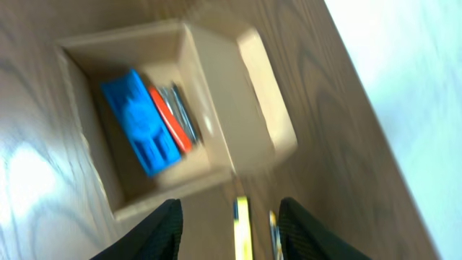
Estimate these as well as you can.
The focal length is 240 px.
In this wrist-cam shot, is the container located at (x=216, y=94) on the left or the right side of the fingers?
Answer:
I'm going with left.
how far is the yellow marker located at (x=242, y=231) off the gripper centerline, left or right?
Answer:
Estimate: 0.7 inches to the right.
wrist camera: gripper needs up or down to point at the yellow marker located at (x=242, y=231)?
Answer:
Down in the wrist-cam view.
